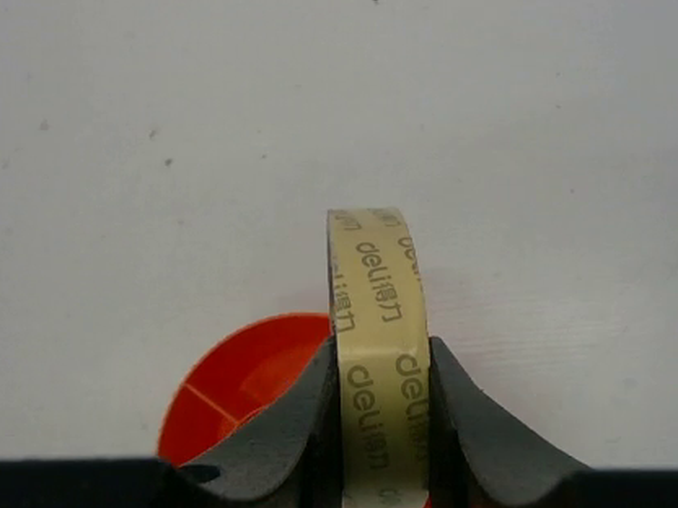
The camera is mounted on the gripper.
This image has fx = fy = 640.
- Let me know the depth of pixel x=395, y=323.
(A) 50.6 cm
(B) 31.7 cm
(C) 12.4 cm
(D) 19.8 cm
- C
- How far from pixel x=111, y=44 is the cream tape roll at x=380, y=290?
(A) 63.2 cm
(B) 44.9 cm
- B
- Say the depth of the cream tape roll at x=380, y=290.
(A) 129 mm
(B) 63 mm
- A
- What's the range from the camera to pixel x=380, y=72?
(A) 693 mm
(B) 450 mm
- B
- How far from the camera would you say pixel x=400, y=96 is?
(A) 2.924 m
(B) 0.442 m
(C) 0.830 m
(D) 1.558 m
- B
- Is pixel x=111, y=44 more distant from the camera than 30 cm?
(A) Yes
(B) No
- A
